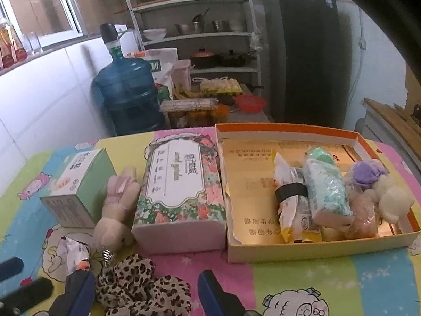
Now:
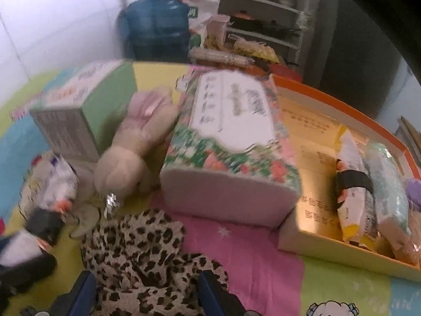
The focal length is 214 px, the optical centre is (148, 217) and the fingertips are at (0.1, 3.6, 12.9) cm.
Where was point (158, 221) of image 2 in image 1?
[135, 261]
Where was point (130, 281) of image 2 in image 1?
[124, 300]
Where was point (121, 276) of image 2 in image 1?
[118, 298]
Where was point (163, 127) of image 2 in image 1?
[132, 198]
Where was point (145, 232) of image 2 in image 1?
[129, 269]
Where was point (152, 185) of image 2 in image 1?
[134, 239]
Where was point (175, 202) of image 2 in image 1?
[148, 248]
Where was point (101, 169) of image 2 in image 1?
[97, 235]
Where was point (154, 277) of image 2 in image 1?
[139, 296]
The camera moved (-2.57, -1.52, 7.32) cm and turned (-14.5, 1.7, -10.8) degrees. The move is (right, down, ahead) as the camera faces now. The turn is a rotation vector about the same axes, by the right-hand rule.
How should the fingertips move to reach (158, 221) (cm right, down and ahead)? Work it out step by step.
Match in image 1: (135, 261)
Lens distortion: small
Without the rotation = (135, 261) rotated by (14.5, -1.7, 10.8) degrees = (126, 203)
Shift in x = 126 − 158 = -32 px
Pixels from centre = 126 − 148 = -22 px
Depth = (focal length × move right − pixels from centre × move ahead) / shift = (214 × (-2.57) − (-22) × 7.32) / (-32) = (-549.98 − (-161.04)) / (-32) = -388.94 / (-32) = 12.2 cm
Right of the camera = (x − centre x) × depth / focal length = (158 − 148) × 12.2 / 214 = 0.6 cm
Down from the camera = (y − centre y) × depth / focal length = (221 − 217) × 12.2 / 214 = 0.2 cm
Offset = (right, down, depth) − fingertips = (0.6, 0.2, 12.2) − (0.1, 3.6, 12.9) = (0.5, -3.4, -0.7) cm
Is that point where the fingertips would close? no
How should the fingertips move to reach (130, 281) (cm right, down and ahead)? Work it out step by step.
Match in image 1: (124, 300)
Lens distortion: too large to triangulate
Estimated depth ≈ 12.2 cm
Right of the camera = (x − centre x) × depth / focal length = (130 − 148) × 12.2 / 214 = -1.0 cm
Down from the camera = (y − centre y) × depth / focal length = (281 − 217) × 12.2 / 214 = 3.6 cm
Offset = (right, down, depth) − fingertips = (-1.0, 3.6, 12.2) − (0.1, 3.6, 12.9) = (-1.1, 0.0, -0.7) cm
Is that point where the fingertips would close? yes
